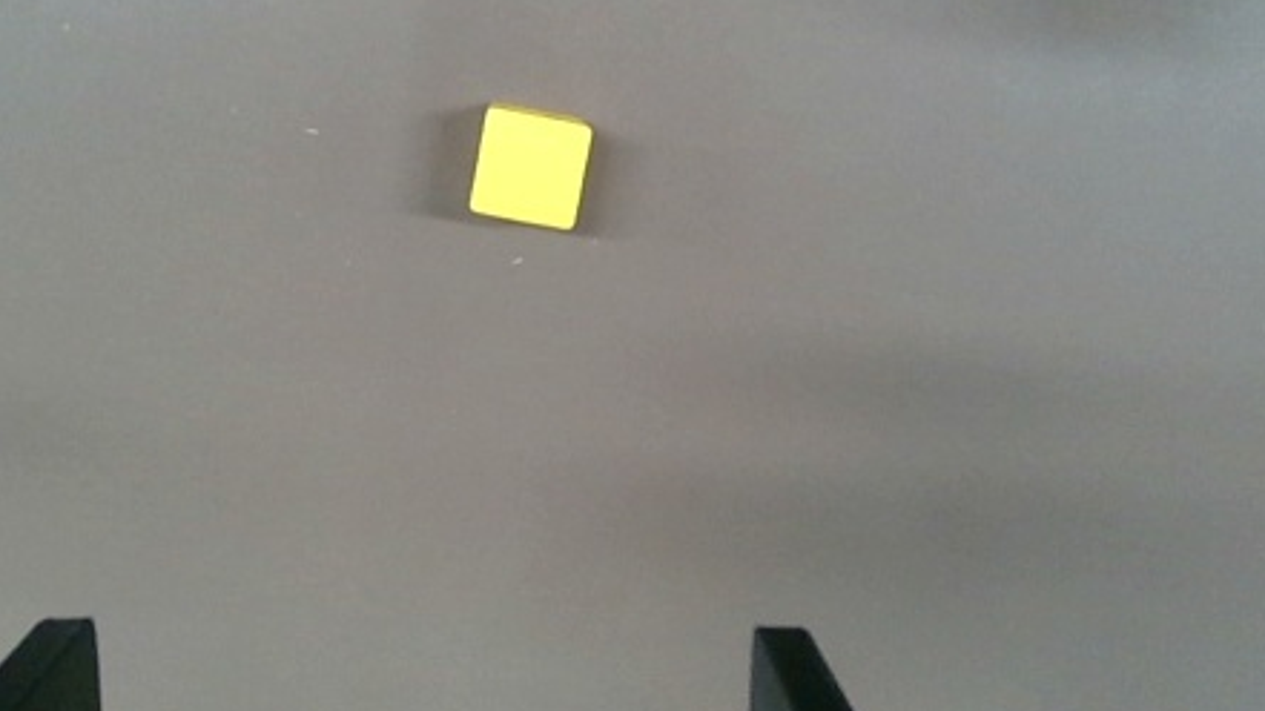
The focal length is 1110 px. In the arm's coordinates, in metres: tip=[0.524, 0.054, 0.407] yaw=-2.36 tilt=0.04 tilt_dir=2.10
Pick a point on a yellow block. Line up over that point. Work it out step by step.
Yellow block: at (532, 159)
Spot straight below the gripper: (487, 244)
Error right in the image ≈ 0.022 m
Error up in the image ≈ 0.046 m
Image right, in the arm's axes = (cos(yaw), sin(yaw)) = (cos(-2.36), sin(-2.36)) = (-0.710, -0.704)
Image up, in the arm's axes = (-sin(yaw), cos(yaw)) = (0.704, -0.710)
Move = error right · image right + error up · image up = 0.022 · (-0.710, -0.704) + 0.046 · (0.704, -0.710) = (0.017, -0.048) m
Target = tip + move = (0.524, 0.054) + (0.017, -0.048) = (0.541, 0.006) m
Distance to move = √(0.017² + (-0.048)²) = 0.051 m
Lined up before the move (within 0.02 m)? 0.051 ≥ 0.02, so no
